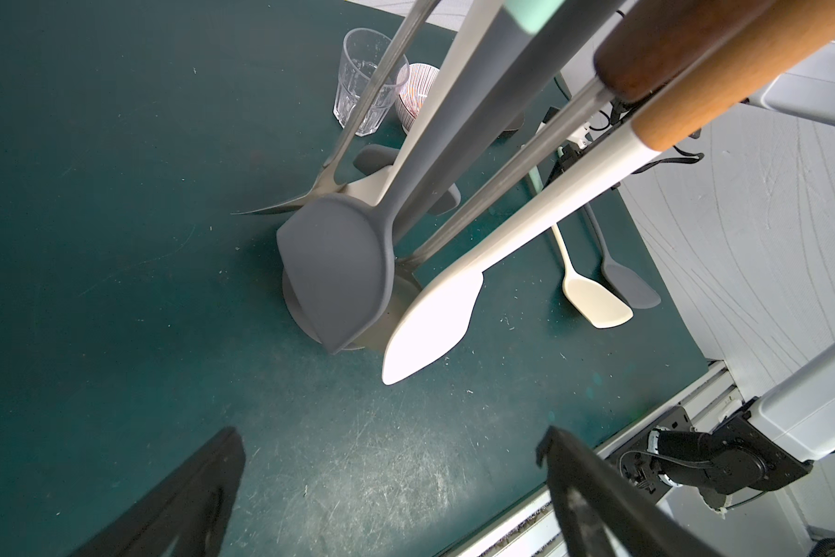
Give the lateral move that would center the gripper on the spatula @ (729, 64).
Maybe 2.8in right.
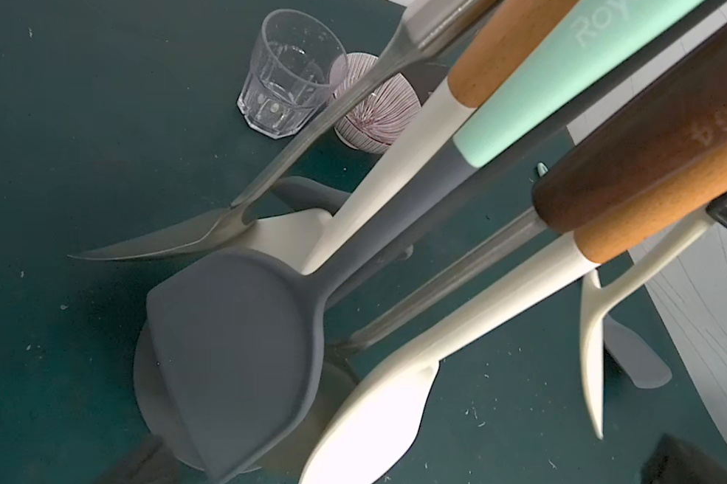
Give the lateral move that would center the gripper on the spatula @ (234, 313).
Maybe 3.3in left.
